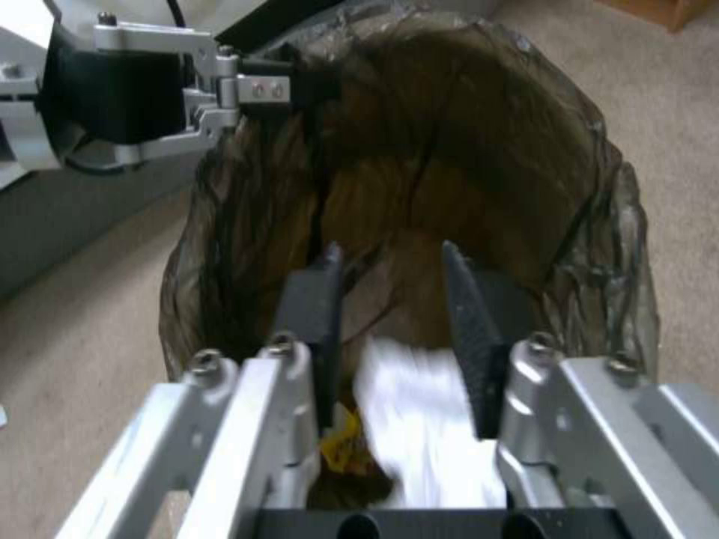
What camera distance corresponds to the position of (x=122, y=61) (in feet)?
0.471

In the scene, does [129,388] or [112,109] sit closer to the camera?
[112,109]

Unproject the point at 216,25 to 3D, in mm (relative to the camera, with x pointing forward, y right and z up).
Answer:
(701, -277, 350)

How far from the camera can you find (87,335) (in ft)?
2.228

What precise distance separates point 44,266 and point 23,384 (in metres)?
0.221

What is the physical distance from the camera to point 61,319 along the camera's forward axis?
709 millimetres

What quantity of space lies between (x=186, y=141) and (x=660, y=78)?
1007mm

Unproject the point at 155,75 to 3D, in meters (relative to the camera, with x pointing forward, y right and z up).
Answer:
(0.156, -0.088, 0.062)

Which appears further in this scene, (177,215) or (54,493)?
(177,215)

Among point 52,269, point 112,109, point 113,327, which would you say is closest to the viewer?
point 112,109

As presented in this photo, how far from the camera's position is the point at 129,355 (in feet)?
2.114

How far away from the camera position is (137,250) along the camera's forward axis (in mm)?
770

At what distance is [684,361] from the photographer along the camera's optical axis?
0.492 metres

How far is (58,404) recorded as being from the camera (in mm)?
630

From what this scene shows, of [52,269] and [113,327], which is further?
[52,269]

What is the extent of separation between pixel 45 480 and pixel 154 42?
67.9 centimetres

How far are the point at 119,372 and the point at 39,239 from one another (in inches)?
13.71

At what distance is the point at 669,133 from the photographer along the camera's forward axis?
2.349 feet

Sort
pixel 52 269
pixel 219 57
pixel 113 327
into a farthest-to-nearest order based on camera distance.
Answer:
pixel 52 269, pixel 113 327, pixel 219 57

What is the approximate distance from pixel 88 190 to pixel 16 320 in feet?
0.780

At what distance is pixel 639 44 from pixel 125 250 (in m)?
1.233

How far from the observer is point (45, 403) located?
2.082ft

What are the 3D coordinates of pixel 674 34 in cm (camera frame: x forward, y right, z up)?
(86.4, 74.7, 41.6)
